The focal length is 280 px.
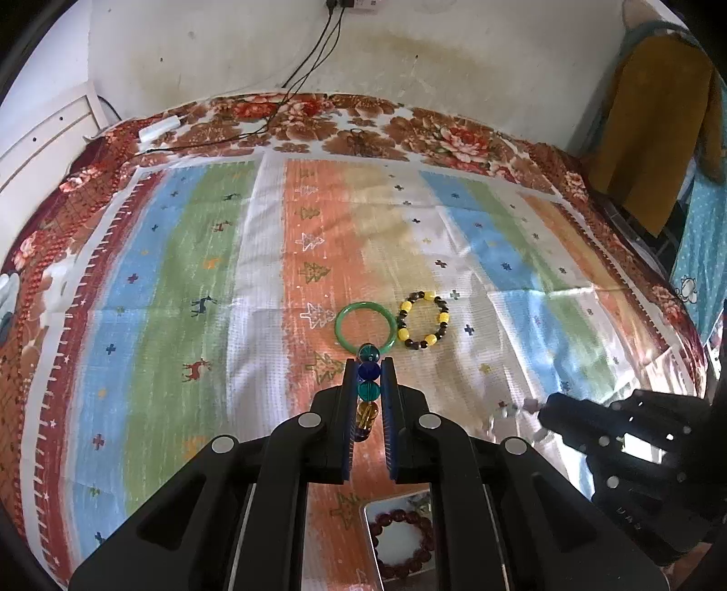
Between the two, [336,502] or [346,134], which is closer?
[336,502]

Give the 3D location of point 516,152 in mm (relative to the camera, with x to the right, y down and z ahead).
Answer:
(547, -545, 822)

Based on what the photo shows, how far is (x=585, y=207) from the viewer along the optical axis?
2.617ft

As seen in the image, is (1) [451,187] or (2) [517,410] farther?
(1) [451,187]

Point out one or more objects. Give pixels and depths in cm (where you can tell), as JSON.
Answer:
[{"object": "metal tin", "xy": [370, 537]}, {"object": "green bangle", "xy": [364, 328]}, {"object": "multicoloured glass bead bracelet", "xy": [368, 389]}, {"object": "white adapter", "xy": [159, 130], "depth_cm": 55.0}, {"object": "dark red bead bracelet", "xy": [400, 541]}, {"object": "yellow-and-black bead bracelet", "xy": [424, 325]}]

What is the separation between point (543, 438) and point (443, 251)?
12.62 inches

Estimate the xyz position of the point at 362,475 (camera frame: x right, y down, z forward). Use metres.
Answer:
(-0.005, 0.162, 0.221)

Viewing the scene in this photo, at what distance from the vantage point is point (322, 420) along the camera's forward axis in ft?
0.255

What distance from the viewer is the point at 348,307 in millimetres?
340

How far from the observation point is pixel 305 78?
0.677 meters

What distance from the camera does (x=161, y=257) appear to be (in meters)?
0.326

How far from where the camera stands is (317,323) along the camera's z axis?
321 millimetres

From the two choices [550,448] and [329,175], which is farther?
[329,175]

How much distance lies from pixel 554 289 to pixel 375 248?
352 mm

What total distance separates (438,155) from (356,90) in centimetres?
37.0

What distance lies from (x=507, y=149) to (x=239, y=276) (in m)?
0.959

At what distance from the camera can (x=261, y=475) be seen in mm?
54

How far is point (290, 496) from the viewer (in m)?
0.049
